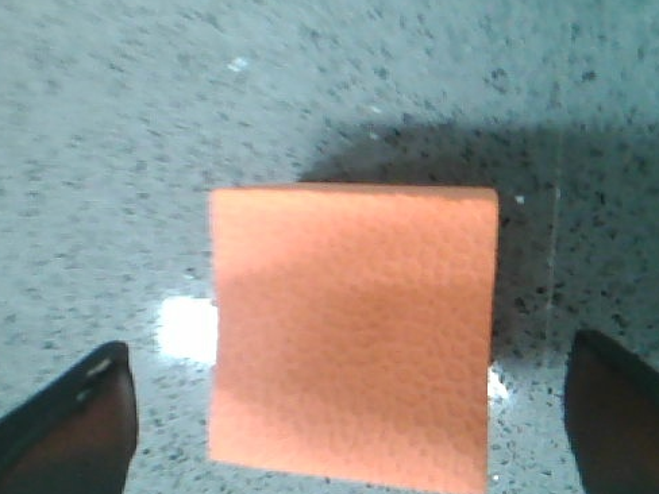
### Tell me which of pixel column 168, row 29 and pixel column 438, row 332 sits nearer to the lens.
pixel column 438, row 332

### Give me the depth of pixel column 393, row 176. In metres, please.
approximately 0.192m

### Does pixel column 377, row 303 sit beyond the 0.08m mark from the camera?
yes

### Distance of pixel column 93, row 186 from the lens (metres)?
approximately 0.215m

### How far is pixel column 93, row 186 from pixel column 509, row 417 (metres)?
approximately 0.146m

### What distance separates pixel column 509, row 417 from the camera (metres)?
approximately 0.194m

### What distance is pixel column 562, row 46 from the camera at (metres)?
approximately 0.177m

